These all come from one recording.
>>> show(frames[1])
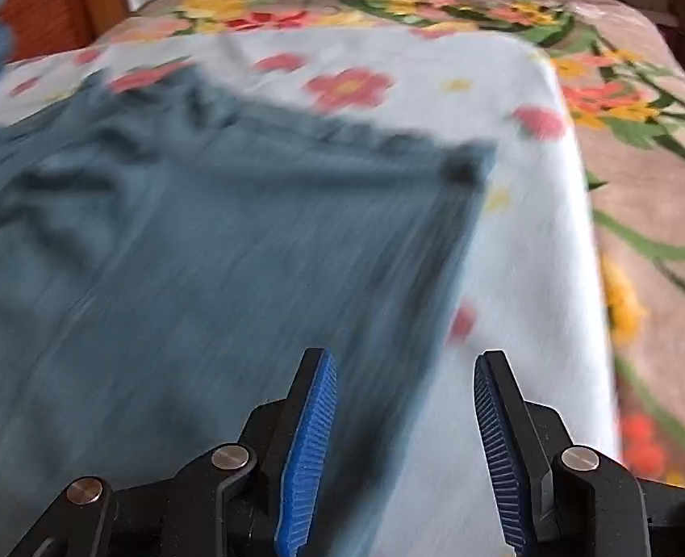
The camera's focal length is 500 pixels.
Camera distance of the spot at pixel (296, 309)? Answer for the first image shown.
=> In camera coordinates, the spot at pixel (296, 309) has a depth of 220mm.
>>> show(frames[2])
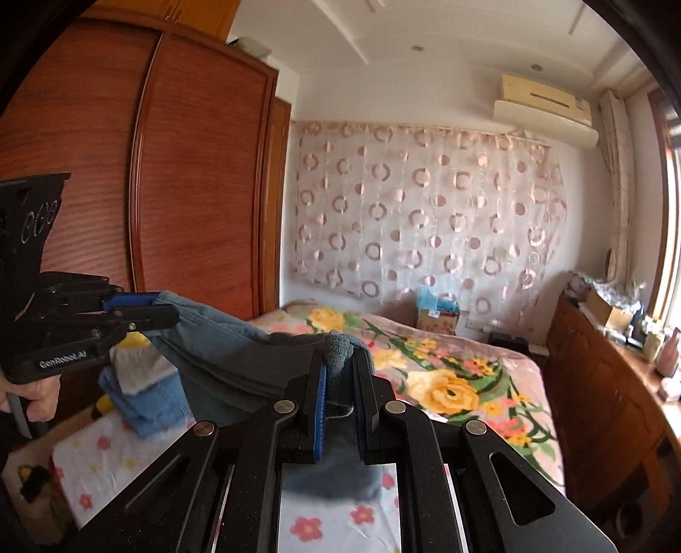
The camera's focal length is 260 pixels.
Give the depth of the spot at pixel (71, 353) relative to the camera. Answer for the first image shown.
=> The distance from the camera to the spot at pixel (71, 353) is 207mm.
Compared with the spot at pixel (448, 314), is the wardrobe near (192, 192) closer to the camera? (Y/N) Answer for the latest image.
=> Y
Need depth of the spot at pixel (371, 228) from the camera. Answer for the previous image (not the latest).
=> The scene depth at the spot at pixel (371, 228) is 250mm.
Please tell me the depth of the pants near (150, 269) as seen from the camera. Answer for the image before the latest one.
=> The pants near (150, 269) are at a depth of 239mm.
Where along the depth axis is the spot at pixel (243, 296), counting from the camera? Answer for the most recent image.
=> The camera sees the spot at pixel (243, 296) at a depth of 1384mm.
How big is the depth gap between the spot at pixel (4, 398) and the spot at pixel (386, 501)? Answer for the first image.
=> The spot at pixel (4, 398) sits deeper in the scene than the spot at pixel (386, 501), by 27mm.
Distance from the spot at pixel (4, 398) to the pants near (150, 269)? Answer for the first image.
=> The straight-line distance between the pants near (150, 269) and the spot at pixel (4, 398) is 99mm.
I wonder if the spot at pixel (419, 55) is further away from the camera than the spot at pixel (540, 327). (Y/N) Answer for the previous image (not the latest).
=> Y
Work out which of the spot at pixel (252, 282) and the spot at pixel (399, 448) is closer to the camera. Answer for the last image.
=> Measured from the camera, the closer of the spot at pixel (252, 282) and the spot at pixel (399, 448) is the spot at pixel (399, 448).
